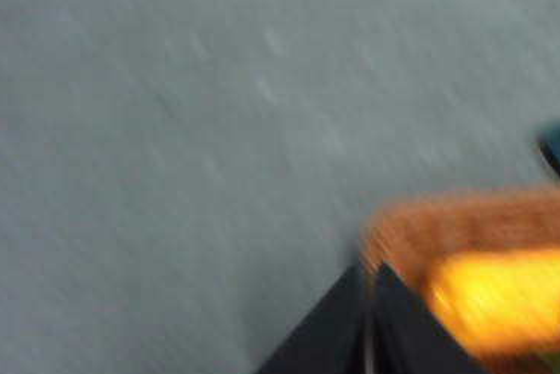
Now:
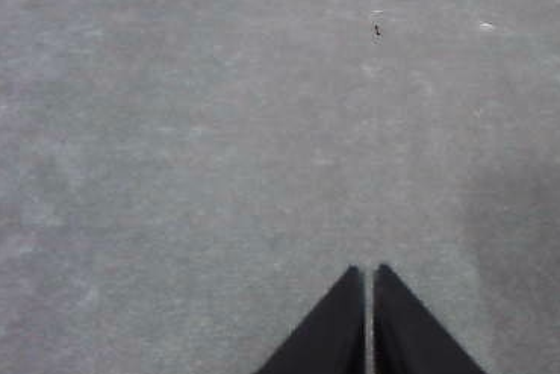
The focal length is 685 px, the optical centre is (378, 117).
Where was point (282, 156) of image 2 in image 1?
[73, 265]
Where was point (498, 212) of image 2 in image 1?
[269, 295]
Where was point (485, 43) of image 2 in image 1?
[264, 110]
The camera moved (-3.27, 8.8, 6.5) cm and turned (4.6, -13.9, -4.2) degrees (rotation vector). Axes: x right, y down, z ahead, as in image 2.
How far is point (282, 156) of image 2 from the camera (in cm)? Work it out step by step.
Same point in image 1: (73, 265)
Lens distortion: small
Corrected for the turn = (73, 265) rotated by (-4.6, 13.9, 4.2) degrees = (241, 295)
Parallax in y = 295 − 156 = 139 px
Pixels from centre = 295 − 117 = 178 px
Depth = (focal length × move down − pixels from centre × move ahead) / parallax = (685 × 8.8 − 178 × 6.5) / 139 = (6028 − 1157) / 139 = 4871 / 139 = 35.0 cm
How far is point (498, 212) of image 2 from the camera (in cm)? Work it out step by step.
Same point in image 1: (269, 295)
Lens distortion: small
Corrected for the turn = (269, 295) rotated by (-4.6, 13.9, 4.2) degrees = (421, 350)
Parallax in y = 350 − 212 = 138 px
Pixels from centre = 350 − 117 = 233 px
Depth = (focal length × move down − pixels from centre × move ahead) / parallax = (685 × 8.8 − 233 × 6.5) / 138 = (6028 − 1514.5) / 138 = 4513.5 / 138 = 32.7 cm
